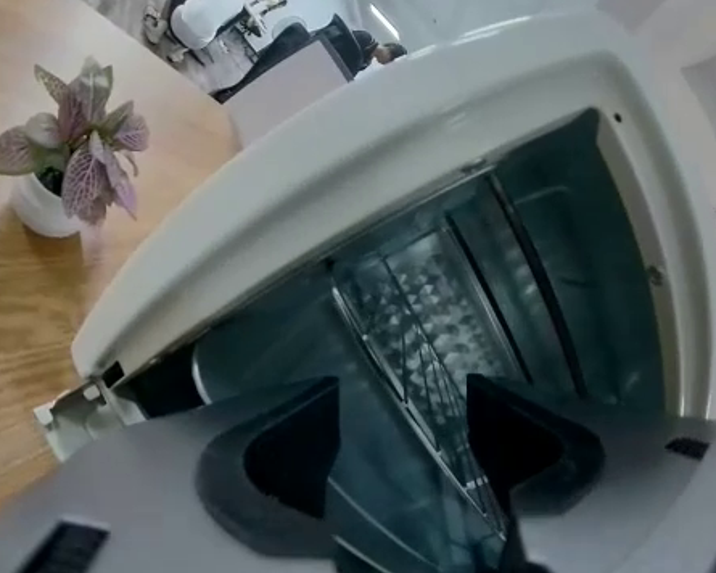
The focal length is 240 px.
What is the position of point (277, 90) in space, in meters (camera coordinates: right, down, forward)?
(-0.170, -0.368, 0.381)

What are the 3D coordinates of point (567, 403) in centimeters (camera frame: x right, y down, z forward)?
(5.6, 3.5, 5.0)

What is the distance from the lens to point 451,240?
0.276 m

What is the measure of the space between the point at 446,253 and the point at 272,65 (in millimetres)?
514

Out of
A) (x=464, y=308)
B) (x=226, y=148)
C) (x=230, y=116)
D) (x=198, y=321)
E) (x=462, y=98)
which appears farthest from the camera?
(x=230, y=116)

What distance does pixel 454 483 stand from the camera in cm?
27.0

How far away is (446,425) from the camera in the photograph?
0.317 meters

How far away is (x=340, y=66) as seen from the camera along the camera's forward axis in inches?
13.76

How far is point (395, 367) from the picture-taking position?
31.3 cm

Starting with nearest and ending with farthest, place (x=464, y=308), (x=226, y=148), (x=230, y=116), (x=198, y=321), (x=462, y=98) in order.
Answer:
(x=462, y=98) → (x=198, y=321) → (x=464, y=308) → (x=226, y=148) → (x=230, y=116)

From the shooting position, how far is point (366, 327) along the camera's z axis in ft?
1.010

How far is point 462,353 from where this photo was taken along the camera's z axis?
0.977 ft

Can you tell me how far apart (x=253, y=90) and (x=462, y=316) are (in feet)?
1.856

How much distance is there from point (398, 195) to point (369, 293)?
0.260m

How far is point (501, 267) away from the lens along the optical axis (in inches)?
8.53

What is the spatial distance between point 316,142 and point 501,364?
0.341 meters

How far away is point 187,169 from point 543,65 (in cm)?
33.6

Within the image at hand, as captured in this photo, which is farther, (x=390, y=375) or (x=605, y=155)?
(x=390, y=375)

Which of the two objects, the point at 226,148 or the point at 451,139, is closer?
the point at 451,139

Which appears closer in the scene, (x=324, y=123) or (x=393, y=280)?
(x=324, y=123)

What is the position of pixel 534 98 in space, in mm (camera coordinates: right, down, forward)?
(39, -43, 37)

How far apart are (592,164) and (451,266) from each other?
0.239 m

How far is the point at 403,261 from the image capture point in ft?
0.965
